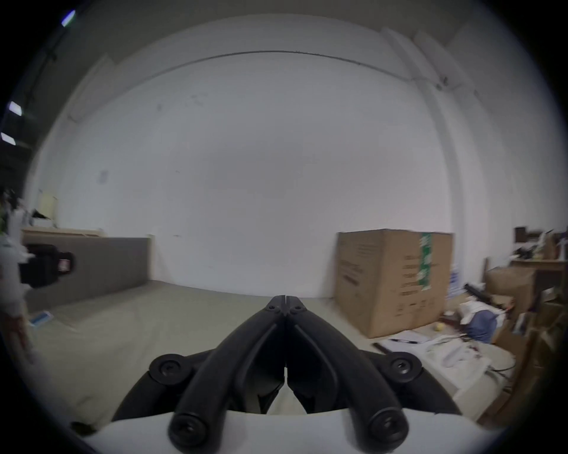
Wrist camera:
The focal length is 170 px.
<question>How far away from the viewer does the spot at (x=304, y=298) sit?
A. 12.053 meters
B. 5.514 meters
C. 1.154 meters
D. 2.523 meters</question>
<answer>C.</answer>
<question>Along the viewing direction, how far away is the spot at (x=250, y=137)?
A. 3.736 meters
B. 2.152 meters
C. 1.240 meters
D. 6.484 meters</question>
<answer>C.</answer>
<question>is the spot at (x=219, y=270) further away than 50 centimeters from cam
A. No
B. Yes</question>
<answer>B.</answer>
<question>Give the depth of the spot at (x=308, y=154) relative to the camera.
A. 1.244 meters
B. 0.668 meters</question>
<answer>A.</answer>
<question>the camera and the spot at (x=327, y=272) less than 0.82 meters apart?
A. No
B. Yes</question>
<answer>A.</answer>
